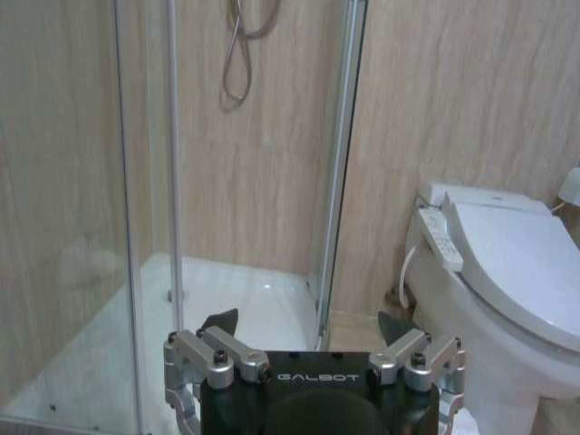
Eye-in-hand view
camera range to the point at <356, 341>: 139 centimeters.
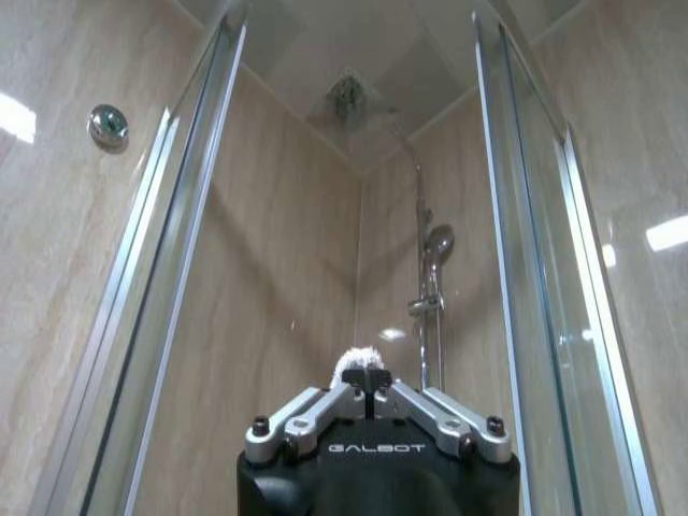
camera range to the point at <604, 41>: 105 centimeters.
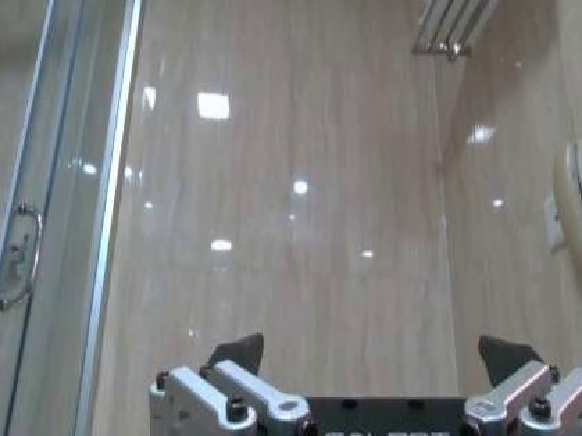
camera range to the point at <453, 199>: 152 centimeters.
